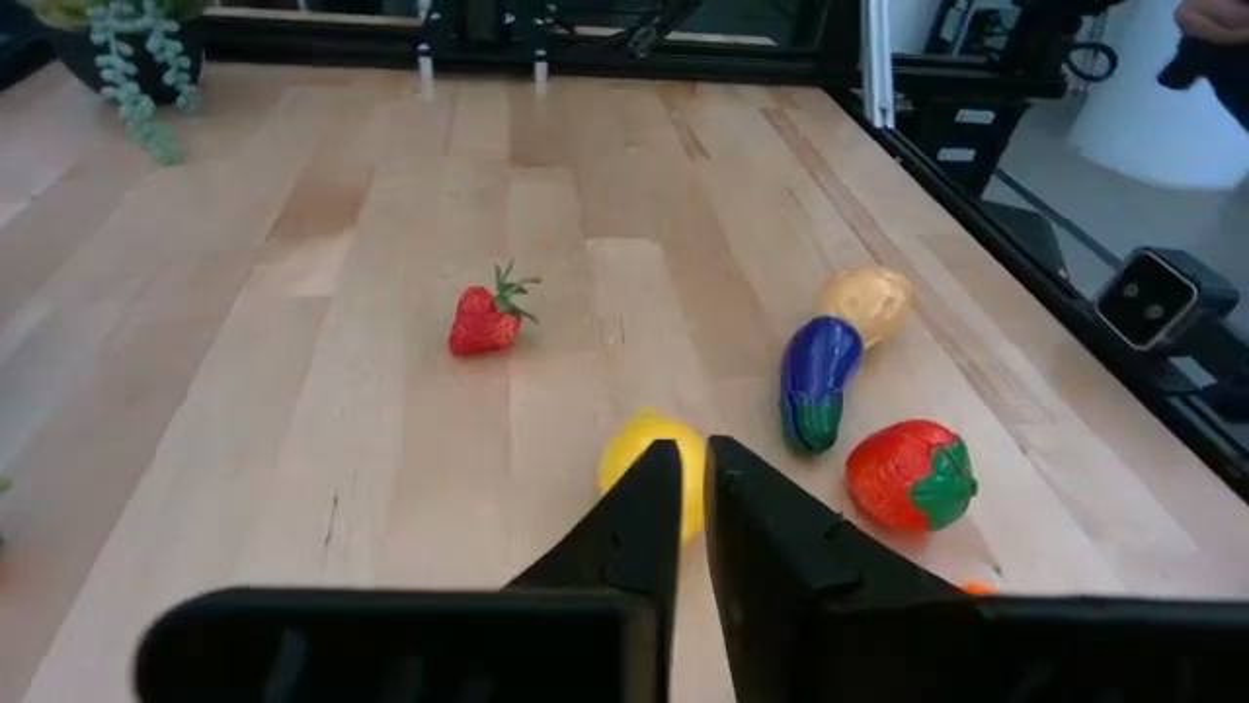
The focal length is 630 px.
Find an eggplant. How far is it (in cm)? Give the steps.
Position in the image: (826, 344)
Opposite edges: (782, 373), (841, 392)
Span in pixels = √((841 − 782)² + (392 − 373)²) = 62 px
True span ≈ 2.7 cm
Depth = focal length × true span / span in pixels = 630 × 2.7 / 62 = 27.4 cm
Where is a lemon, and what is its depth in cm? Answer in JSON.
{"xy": [644, 422], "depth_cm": 23.8}
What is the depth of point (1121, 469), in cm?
29.1
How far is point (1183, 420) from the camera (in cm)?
31.5
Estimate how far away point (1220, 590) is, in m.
0.25
